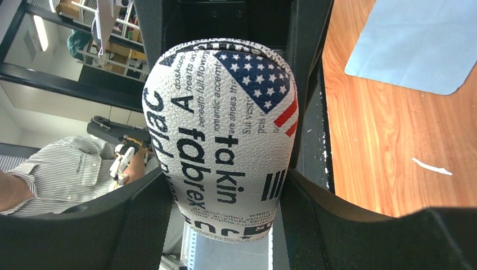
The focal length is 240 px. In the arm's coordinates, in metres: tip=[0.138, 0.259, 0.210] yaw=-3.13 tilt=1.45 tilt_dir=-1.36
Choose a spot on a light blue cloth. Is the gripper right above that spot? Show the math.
Light blue cloth: at (414, 53)
Spot straight below the gripper: (398, 200)
Gap right in the image ≈ 0.062 m
Gap up in the image ≈ 0.146 m
Image right, in the arm's axes = (cos(yaw), sin(yaw)) = (cos(-3.13), sin(-3.13)) = (-1.000, -0.012)
Image up, in the arm's axes = (-sin(yaw), cos(yaw)) = (0.012, -1.000)
Move = gap right × image right + gap up × image up = 0.062 × (-1.000, -0.012) + 0.146 × (0.012, -1.000) = (-0.060, -0.147) m
Goal = tip + move = (0.138, 0.259) + (-0.060, -0.147) = (0.078, 0.112) m
Length of the move = √((-0.060)² + (-0.147)²) = 0.159 m
Lined up (within 0.02 m)? 0.159 ≥ 0.02, so no
